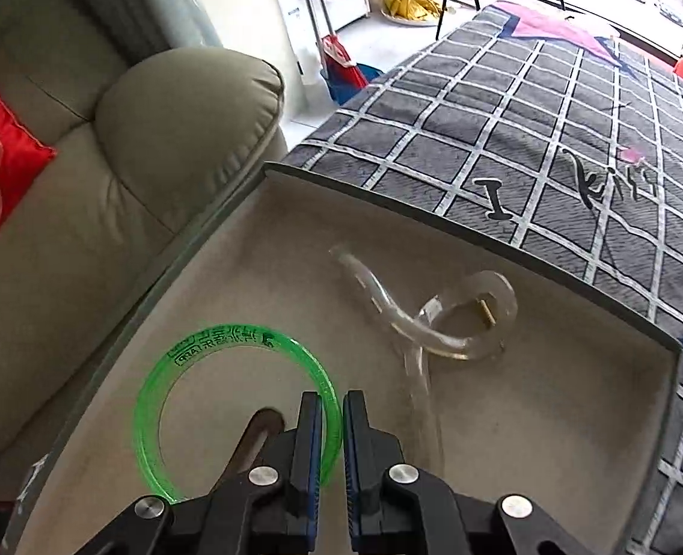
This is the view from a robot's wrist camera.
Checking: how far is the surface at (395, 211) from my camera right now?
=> 15.1 cm
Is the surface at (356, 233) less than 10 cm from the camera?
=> no
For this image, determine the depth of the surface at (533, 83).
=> 24.4 cm
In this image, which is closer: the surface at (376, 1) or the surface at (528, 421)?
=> the surface at (528, 421)
